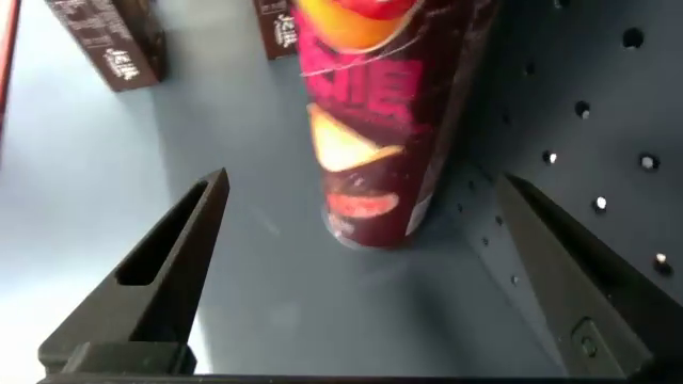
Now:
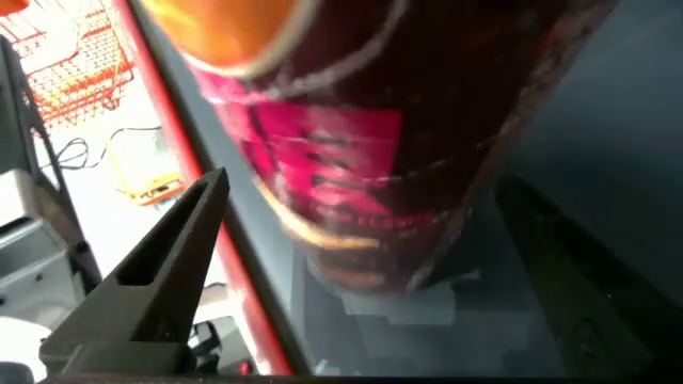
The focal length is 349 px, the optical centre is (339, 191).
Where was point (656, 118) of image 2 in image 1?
[406, 358]
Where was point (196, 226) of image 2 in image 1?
on the gripper
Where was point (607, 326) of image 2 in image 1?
on the gripper
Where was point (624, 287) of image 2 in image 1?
on the gripper
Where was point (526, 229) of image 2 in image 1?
on the gripper
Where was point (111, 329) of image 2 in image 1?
on the gripper
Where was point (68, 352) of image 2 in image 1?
on the gripper
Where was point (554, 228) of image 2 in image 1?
on the gripper
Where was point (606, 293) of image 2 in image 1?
on the gripper
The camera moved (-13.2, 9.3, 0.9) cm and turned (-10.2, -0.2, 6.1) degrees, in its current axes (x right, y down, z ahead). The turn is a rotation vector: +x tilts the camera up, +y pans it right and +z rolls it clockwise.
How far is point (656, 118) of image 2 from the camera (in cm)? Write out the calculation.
In image 1: (406, 358)
Lens distortion: small
Without the rotation = (406, 358) rotated by (10.2, 0.2, -6.1) degrees = (416, 280)
Disparity in x = 416 - 656 = -240 px
Pixels from centre = 416 - 339 = 77 px
Depth = (focal length × move right - pixels from centre × move ahead) / disparity = (349 × (-13.2) - 77 × 0.9) / (-240) = (-4606.8 - 69.3) / (-240) = -4676.1 / (-240) = 19.5 cm
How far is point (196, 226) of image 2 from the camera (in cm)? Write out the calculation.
In image 1: it moves with the camera, so can't triangulate
Estimated depth ≈ 9.3 cm
